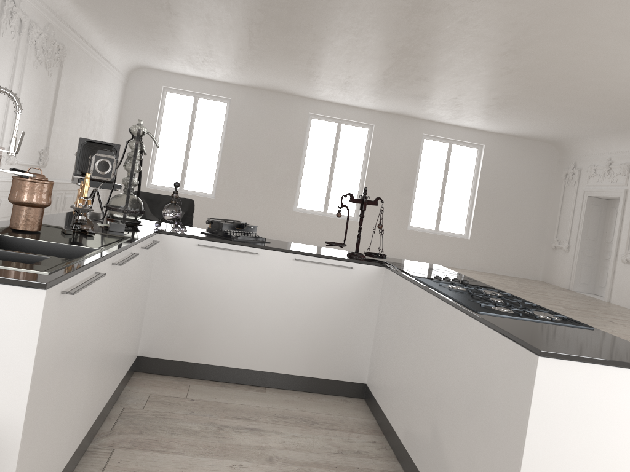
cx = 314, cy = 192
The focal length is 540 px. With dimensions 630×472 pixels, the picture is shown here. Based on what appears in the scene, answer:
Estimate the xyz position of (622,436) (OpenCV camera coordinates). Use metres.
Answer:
(0.97, 0.77, 1.71)

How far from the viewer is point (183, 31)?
32.0 ft

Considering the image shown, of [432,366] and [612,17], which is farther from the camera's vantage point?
[612,17]

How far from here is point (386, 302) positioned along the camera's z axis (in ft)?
11.1

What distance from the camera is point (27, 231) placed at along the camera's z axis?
2.43 metres

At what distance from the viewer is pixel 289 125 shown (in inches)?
560

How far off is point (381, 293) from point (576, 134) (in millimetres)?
11653

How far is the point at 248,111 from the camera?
46.3ft

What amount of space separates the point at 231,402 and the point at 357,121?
11869 mm

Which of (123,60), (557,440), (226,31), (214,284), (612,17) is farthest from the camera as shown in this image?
(123,60)

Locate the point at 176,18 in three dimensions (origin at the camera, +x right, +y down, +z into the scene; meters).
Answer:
(-2.31, -2.89, 9.04)

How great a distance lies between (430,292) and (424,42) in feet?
20.5

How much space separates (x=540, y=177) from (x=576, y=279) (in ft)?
9.78

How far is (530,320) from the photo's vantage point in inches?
86.9

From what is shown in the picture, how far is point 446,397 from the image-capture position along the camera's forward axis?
2.28m

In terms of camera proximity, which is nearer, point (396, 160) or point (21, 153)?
point (21, 153)

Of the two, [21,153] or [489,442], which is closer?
[489,442]

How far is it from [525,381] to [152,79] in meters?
13.5

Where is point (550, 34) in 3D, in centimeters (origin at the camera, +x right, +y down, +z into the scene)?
(304, -204, 702)

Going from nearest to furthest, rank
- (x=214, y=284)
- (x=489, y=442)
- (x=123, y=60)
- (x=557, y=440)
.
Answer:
(x=557, y=440), (x=489, y=442), (x=214, y=284), (x=123, y=60)

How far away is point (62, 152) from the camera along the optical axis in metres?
9.96

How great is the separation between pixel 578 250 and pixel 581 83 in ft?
20.2

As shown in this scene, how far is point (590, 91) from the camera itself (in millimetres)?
9306
